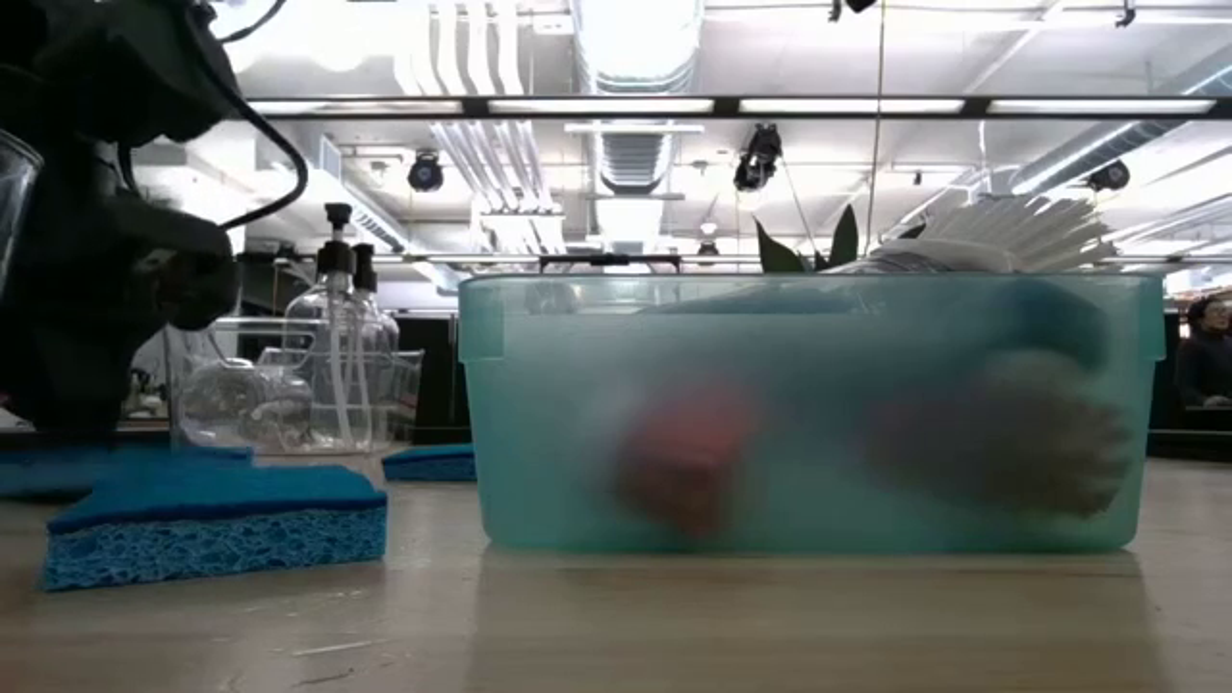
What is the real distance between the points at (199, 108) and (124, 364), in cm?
13.2
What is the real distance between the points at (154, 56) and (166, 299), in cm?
13.7
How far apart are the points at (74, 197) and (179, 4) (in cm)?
10.8
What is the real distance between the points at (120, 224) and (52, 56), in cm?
10.6
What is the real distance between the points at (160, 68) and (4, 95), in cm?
9.1
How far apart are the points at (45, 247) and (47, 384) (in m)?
0.064
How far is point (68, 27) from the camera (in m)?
0.288
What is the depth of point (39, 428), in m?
0.291
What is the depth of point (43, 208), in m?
0.296
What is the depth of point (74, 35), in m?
0.284
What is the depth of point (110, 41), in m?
0.279
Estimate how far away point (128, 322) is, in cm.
30.3
